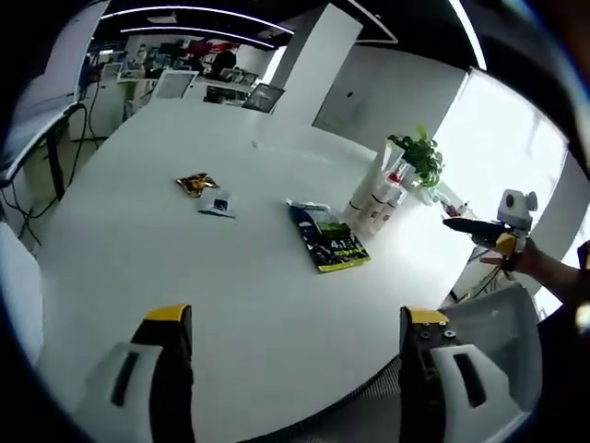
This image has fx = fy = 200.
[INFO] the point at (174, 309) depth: 8.5 centimetres
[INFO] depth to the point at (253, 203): 32.5 centimetres
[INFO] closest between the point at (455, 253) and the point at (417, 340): the point at (417, 340)
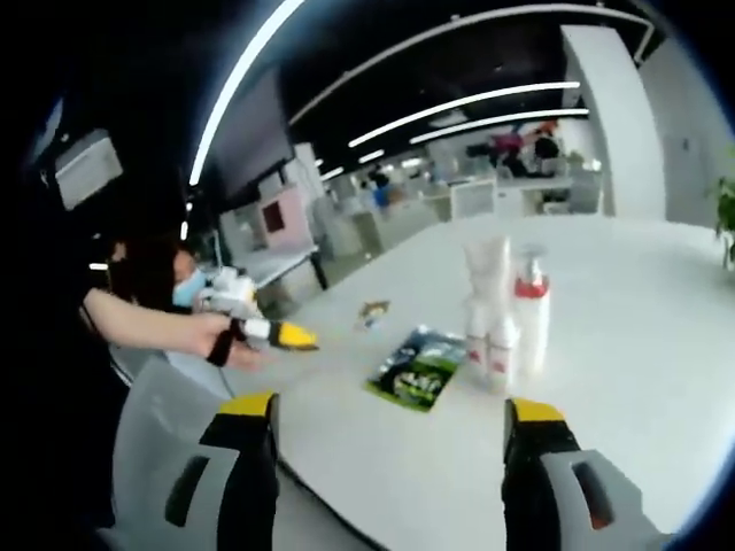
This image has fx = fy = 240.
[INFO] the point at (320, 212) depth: 385.6 centimetres
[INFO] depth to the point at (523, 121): 280.9 centimetres
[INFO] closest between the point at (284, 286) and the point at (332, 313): the point at (332, 313)
